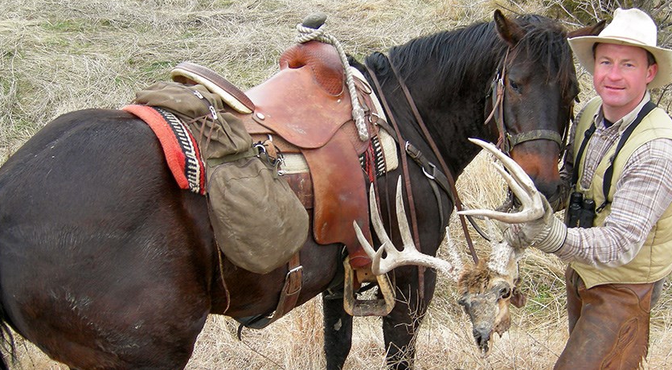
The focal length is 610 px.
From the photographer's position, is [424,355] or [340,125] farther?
[424,355]

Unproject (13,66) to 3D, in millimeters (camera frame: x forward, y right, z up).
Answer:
(6854, -3565, 1311)

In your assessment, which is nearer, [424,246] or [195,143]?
[195,143]

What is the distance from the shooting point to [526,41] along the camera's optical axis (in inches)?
96.7

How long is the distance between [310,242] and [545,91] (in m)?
1.11

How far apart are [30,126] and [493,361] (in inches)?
205

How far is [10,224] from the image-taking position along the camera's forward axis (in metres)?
1.87

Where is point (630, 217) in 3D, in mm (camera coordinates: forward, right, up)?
(1994, 985, -109)

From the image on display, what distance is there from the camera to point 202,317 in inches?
84.7

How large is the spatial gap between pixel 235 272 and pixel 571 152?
4.80ft

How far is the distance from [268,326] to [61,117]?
238 cm

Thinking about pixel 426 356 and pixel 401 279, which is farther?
pixel 426 356

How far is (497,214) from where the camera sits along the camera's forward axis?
6.23 ft

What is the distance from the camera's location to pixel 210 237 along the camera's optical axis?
82.8 inches

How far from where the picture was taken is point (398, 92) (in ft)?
9.40

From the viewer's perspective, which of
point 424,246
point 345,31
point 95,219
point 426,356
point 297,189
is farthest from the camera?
point 345,31

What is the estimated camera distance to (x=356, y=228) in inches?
92.2

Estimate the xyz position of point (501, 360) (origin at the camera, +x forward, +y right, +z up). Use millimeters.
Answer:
(3234, 891, -947)

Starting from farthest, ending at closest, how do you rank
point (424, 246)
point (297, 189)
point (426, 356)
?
point (426, 356) → point (424, 246) → point (297, 189)

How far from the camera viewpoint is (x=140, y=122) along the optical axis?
6.80 ft

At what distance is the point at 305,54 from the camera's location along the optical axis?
8.61 ft

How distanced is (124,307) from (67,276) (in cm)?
19

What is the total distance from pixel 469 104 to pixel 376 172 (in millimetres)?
606
